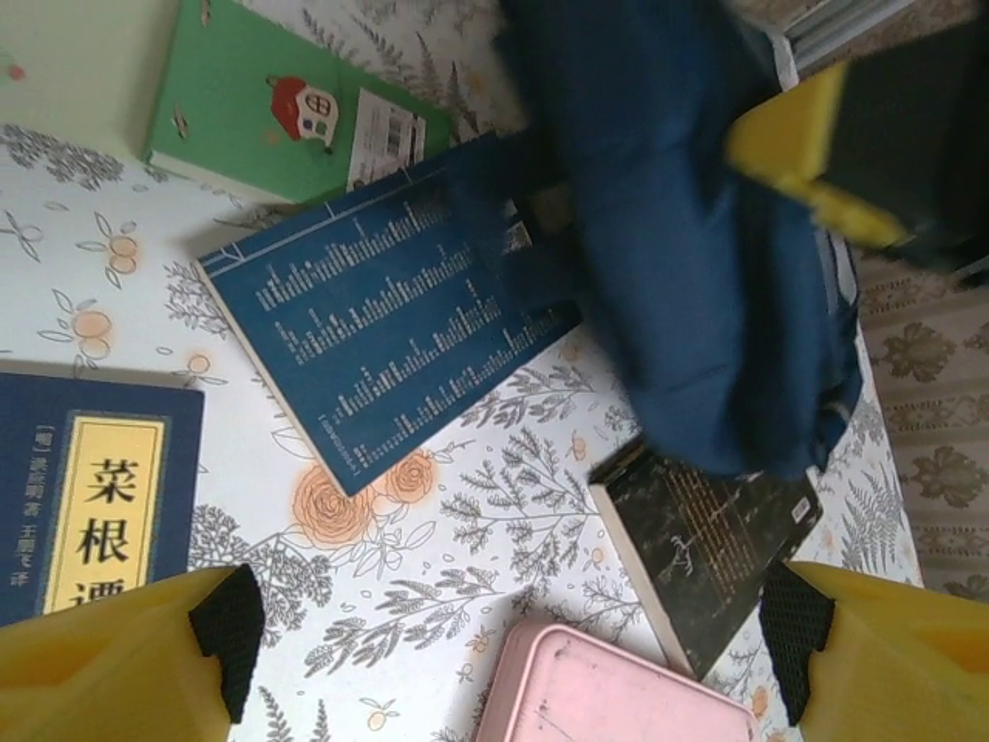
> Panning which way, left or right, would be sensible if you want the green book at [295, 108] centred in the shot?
left
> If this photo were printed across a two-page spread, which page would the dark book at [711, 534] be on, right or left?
right
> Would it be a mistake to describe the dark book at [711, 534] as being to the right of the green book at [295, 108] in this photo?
no
